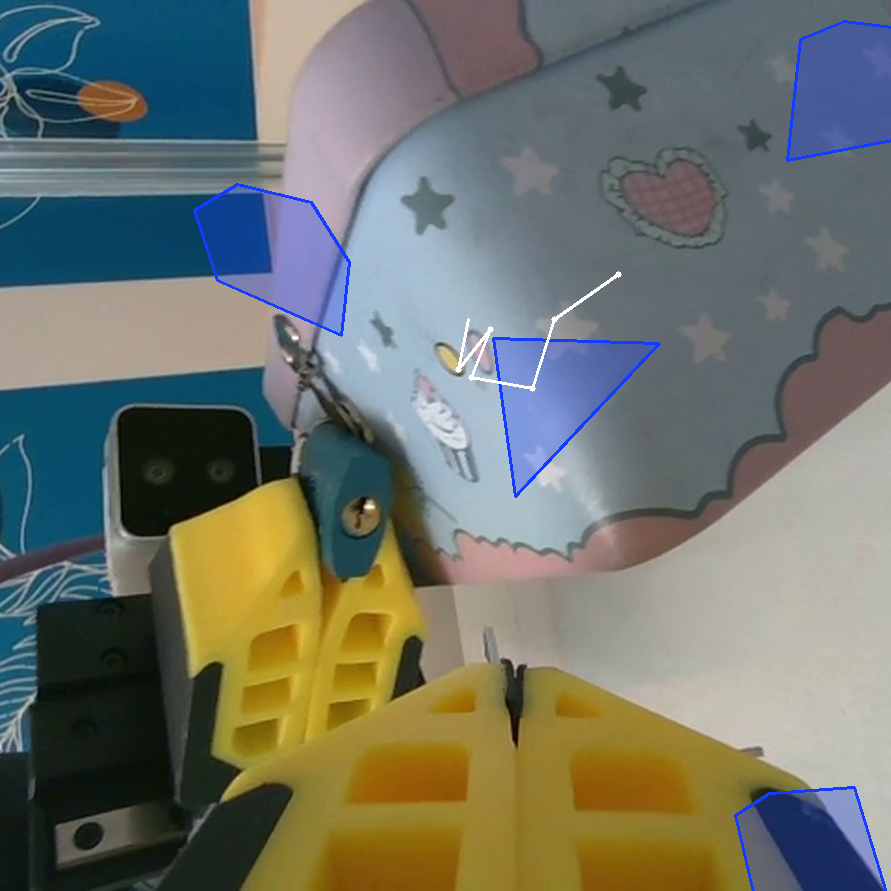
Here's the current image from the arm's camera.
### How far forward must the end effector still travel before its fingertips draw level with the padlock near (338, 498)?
1.9 inches

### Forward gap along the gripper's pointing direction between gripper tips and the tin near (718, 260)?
1.0 inches

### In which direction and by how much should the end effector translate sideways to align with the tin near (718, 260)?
right by 1.0 inches

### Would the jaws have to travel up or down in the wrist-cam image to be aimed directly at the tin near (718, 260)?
up

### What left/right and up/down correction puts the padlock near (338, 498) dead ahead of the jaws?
left by 1.3 inches, up by 0.1 inches

